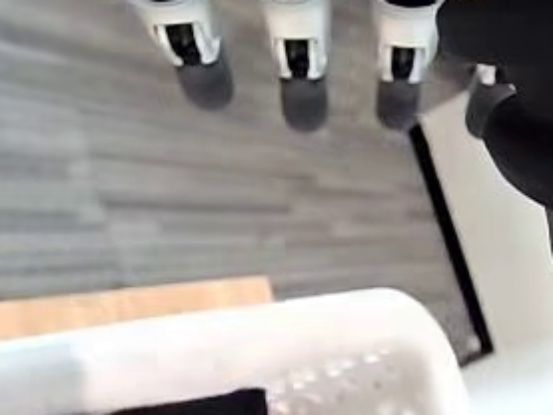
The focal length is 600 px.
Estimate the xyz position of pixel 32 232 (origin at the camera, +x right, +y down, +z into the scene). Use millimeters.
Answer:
(-273, 30, 736)

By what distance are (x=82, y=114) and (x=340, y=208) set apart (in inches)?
19.64

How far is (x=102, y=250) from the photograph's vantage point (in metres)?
0.785

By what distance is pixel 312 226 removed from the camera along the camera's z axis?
106.7 centimetres

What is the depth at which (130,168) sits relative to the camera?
85.7 centimetres

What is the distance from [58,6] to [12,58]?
4.71 inches

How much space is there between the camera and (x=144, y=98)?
92.1cm

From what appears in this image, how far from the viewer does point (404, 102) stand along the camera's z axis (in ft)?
0.608

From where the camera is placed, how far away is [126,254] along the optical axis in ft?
2.634

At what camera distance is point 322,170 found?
3.778 feet

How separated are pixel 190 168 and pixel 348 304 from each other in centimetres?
78.0

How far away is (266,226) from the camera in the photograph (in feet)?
3.233

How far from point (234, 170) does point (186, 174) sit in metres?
0.097

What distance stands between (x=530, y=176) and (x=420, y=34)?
0.313ft

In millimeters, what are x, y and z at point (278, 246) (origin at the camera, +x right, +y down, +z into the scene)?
(5, 65, 985)

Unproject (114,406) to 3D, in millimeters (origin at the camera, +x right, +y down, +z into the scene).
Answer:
(-28, 35, 108)

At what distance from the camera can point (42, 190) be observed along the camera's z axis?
2.511 ft

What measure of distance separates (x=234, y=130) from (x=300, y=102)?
2.719ft
